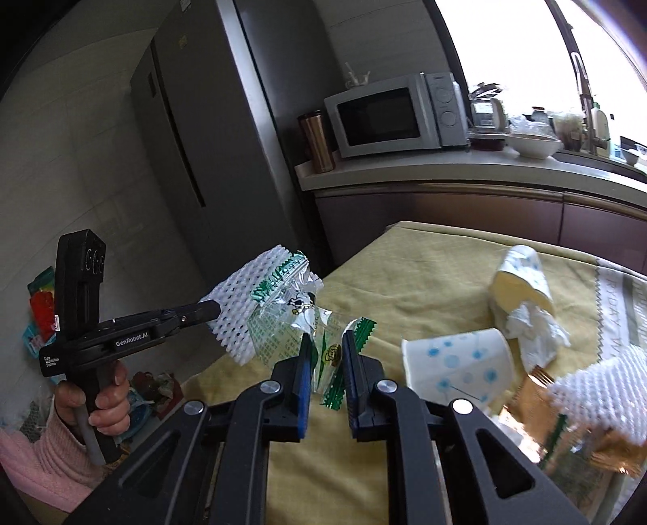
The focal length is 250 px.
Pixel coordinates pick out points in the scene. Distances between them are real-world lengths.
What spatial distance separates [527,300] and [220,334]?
287mm

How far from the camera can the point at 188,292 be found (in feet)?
4.602

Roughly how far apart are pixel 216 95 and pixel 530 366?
93.7cm

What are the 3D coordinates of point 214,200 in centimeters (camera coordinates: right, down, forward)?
(-44.5, -32.2, 89.6)

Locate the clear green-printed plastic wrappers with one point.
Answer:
(294, 319)

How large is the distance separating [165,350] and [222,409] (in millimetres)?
1609

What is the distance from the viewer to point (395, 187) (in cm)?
58.7

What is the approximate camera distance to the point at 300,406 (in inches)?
2.84

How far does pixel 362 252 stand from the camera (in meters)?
0.400

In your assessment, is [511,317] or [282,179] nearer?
[511,317]

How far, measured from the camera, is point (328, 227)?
2.612 feet

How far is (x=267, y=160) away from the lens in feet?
2.113

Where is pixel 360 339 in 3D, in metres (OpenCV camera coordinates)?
(0.017, 0.029, 0.118)

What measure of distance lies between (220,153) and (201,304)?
28.72 inches

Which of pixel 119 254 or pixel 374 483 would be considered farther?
pixel 119 254

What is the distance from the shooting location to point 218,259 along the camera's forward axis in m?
1.178

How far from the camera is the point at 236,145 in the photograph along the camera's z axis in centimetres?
66.5

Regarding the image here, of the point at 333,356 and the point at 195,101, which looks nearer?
the point at 333,356
